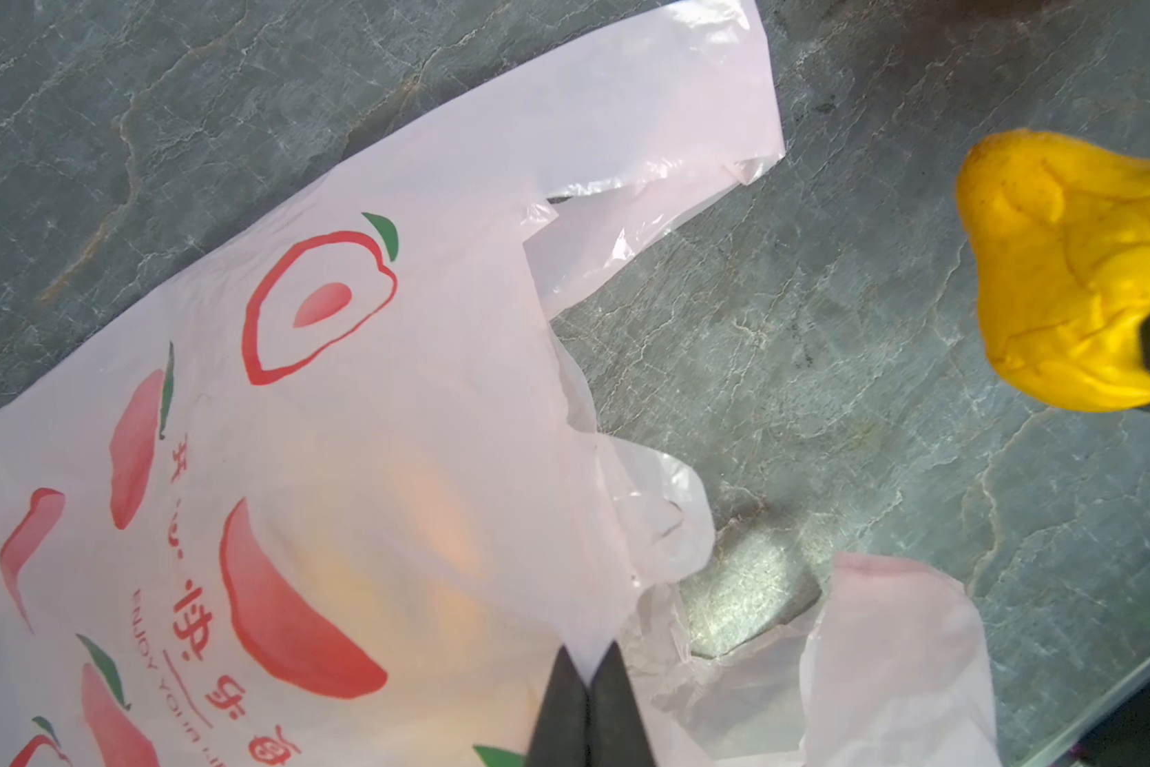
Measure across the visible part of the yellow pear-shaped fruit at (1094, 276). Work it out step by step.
Physical size ~ 8.1 cm
Edge pixels: (1094, 146), (1094, 410)
Apparent size = 410 - 146 = 264 px
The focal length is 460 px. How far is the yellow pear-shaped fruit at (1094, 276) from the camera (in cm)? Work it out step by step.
Depth = focal length * physical size / apparent size = 460 * 8.1 / 264 = 14.1 cm
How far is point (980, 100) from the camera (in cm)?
28.4
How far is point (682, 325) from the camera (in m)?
0.271
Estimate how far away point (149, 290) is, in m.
0.264
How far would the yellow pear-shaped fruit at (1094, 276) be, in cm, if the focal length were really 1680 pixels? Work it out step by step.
Depth = focal length * physical size / apparent size = 1680 * 8.1 / 264 = 51.5 cm
